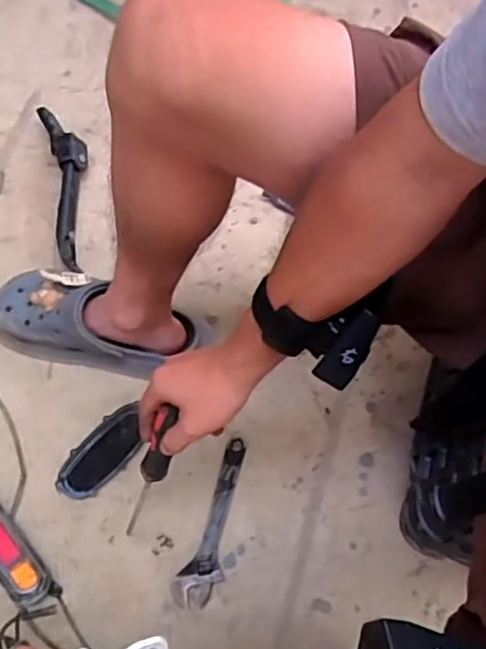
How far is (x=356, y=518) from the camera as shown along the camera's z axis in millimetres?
711

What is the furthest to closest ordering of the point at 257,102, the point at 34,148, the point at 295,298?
the point at 34,148
the point at 295,298
the point at 257,102

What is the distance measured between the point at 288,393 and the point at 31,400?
0.32m

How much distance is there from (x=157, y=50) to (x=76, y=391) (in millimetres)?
487

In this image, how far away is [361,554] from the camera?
27.30 inches

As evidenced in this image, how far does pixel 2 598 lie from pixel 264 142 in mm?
567

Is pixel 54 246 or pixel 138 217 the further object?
pixel 54 246

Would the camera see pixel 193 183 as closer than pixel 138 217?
Yes

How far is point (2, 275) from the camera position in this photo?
876 mm

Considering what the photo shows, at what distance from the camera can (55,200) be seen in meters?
0.92

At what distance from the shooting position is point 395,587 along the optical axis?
2.217 feet

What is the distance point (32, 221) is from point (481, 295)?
0.65 m

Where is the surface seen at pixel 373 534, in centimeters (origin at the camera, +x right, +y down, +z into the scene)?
(14.8, 23.8, 70.1)

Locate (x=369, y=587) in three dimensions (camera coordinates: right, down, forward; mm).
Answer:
(139, 290, 678)

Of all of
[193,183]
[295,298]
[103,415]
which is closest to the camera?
[295,298]

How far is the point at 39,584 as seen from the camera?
67.6 cm

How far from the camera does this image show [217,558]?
69.5 cm

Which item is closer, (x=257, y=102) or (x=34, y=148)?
(x=257, y=102)

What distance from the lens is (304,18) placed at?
1.420ft

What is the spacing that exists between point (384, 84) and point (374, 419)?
42.9cm

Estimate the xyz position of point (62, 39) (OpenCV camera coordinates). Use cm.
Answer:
(-28.5, -44.9, 107.2)

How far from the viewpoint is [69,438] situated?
776mm

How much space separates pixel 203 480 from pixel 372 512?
200 mm
